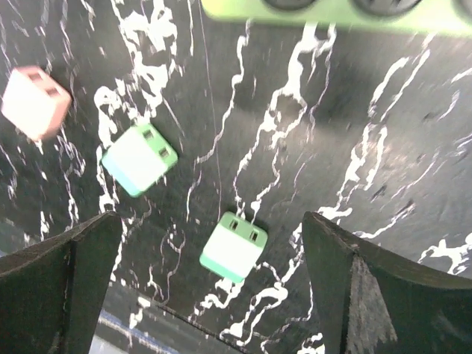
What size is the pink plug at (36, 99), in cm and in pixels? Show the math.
True size ~ 5.0 cm
Endpoints: (14, 124), (53, 80)
Apparent size = sqrt((53 - 14)**2 + (124 - 80)**2) = 59 px
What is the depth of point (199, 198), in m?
0.274
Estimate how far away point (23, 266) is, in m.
0.081
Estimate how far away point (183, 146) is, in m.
0.256
